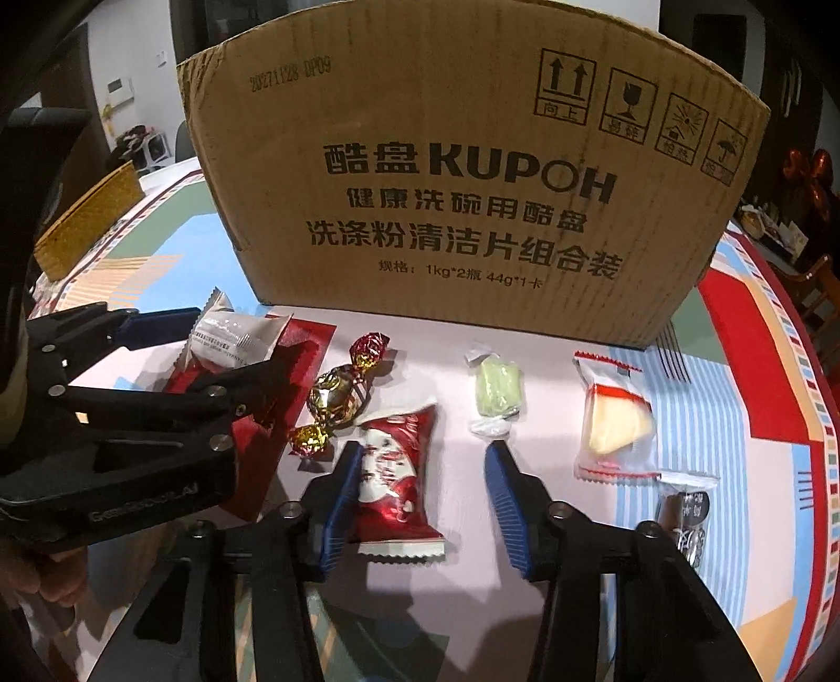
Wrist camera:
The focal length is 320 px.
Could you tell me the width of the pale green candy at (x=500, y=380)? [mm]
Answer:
19 millimetres
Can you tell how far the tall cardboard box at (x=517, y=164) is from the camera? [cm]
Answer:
8.8 centimetres
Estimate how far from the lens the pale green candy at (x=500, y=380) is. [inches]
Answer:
5.2 inches
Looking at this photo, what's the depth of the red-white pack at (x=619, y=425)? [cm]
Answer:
11.8 centimetres
